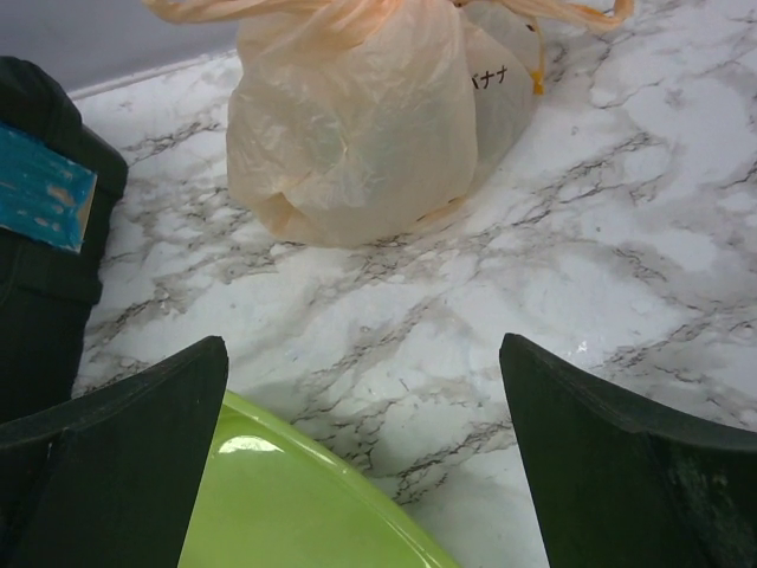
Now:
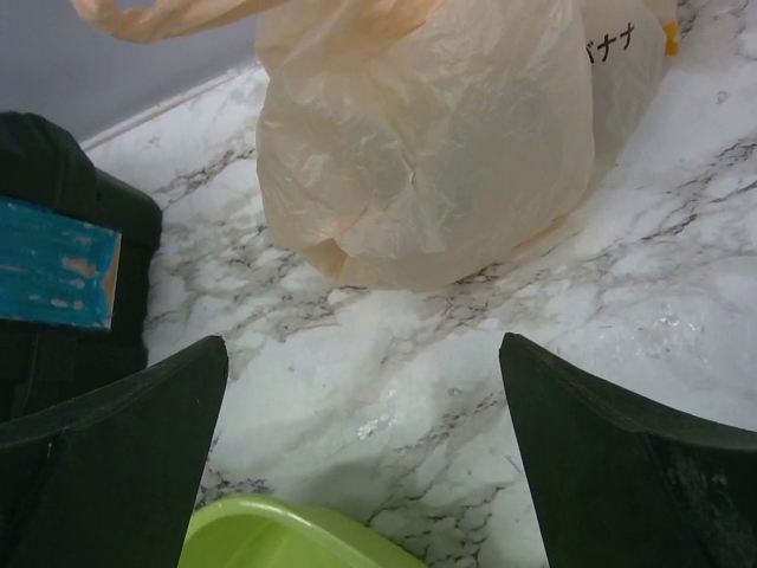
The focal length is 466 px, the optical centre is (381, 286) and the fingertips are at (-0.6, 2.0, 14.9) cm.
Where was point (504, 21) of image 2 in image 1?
[414, 50]
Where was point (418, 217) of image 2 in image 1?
[347, 179]
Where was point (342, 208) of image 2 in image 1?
[292, 170]
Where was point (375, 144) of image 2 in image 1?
[321, 123]
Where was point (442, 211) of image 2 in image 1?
[365, 176]
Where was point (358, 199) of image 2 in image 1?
[305, 164]
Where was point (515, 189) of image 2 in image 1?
[417, 167]
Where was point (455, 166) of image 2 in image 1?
[376, 143]
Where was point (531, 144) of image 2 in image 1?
[429, 136]
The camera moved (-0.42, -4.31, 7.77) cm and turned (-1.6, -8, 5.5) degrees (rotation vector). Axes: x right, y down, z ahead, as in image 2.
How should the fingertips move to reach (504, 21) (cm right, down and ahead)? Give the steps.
Match in image 1: (414, 50)
Lens distortion: small
Corrected for the turn = (414, 50) rotated by (1.6, 8, -5.5) degrees = (457, 24)
Parallax in x = 457 − 504 = -47 px
Pixels from centre = 457 − 381 = 76 px
Depth = (focal length × move right − pixels from centre × move ahead) ÷ parallax = (466 × (-0.42) − 76 × 7.77) ÷ (-47) = (-195.72 − 590.52) ÷ (-47) = -786.24 ÷ (-47) = 16.7 cm
Right of the camera = (x − centre x) × depth ÷ focal length = (504 − 381) × 16.7 ÷ 466 = 4.4 cm
Down from the camera = (y − centre y) × depth ÷ focal length = (21 − 286) × 16.7 ÷ 466 = -9.5 cm
From the fingertips = (right, down, depth) − fingertips = (4.4, -9.5, 16.7) − (-0.6, 2.0, 14.9) = (5.0, -11.5, 1.8) cm
Is that point where the fingertips would close? no
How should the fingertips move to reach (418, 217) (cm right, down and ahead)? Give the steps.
Match in image 1: (347, 179)
Lens distortion: small
Corrected for the turn = (347, 179) rotated by (1.6, 8, -5.5) degrees = (401, 166)
Parallax in y = 166 − 217 = -51 px
Pixels from centre = 166 − 286 = -120 px
Depth = (focal length × move down − pixels from centre × move ahead) ÷ parallax = (466 × (-4.31) − (-120) × 7.77) ÷ (-51) = (-2008.46 − (-932.4)) ÷ (-51) = -1076.06 ÷ (-51) = 21.1 cm
Right of the camera = (x − centre x) × depth ÷ focal length = (418 − 381) × 21.1 ÷ 466 = 1.7 cm
Down from the camera = (y − centre y) × depth ÷ focal length = (217 − 286) × 21.1 ÷ 466 = -3.1 cm
From the fingertips = (right, down, depth) − fingertips = (1.7, -3.1, 21.1) − (-0.6, 2.0, 14.9) = (2.3, -5.1, 6.2) cm
Is that point where the fingertips would close? no
